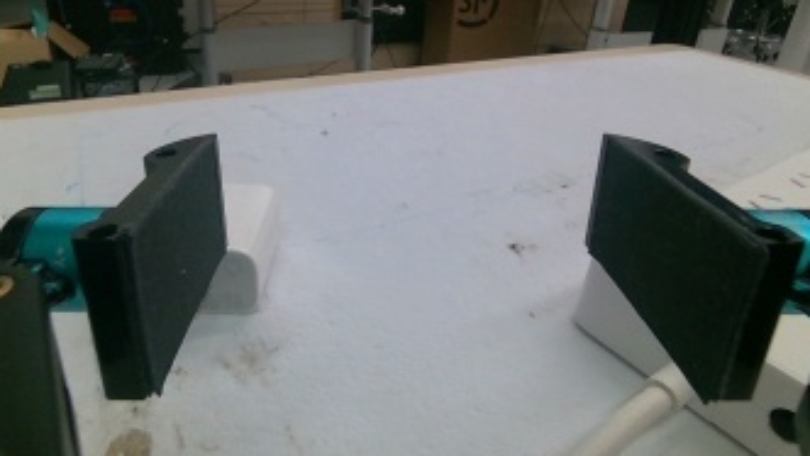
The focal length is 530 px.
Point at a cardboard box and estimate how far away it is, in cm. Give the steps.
Pixel: (481, 13)
Edge pixels: (428, 7), (540, 7)
Size in the image = 540 - 428 = 112 px
Real size ≈ 59.0 cm
Depth = focal length * real size / size in the image = 530 * 59.0 / 112 = 279.2 cm
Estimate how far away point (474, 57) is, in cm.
274.1
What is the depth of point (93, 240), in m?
0.067
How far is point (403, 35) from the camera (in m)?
2.816
